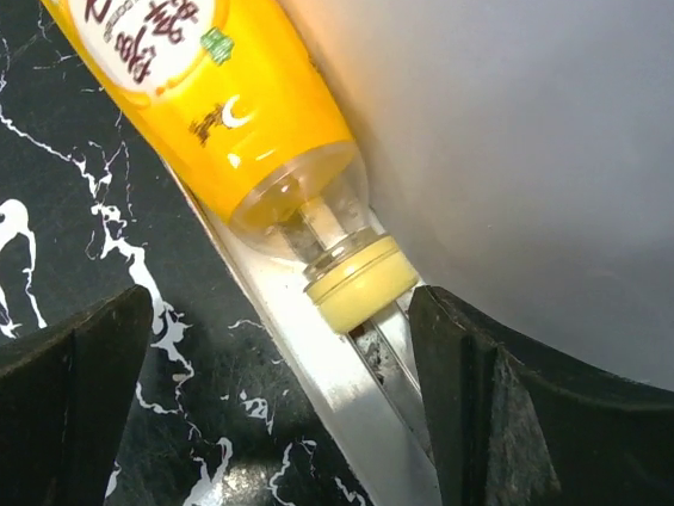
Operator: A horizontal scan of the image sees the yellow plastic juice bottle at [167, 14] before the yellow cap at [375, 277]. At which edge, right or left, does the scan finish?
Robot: Right.
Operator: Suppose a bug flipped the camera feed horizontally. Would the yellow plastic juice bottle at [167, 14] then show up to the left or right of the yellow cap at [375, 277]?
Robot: Right.
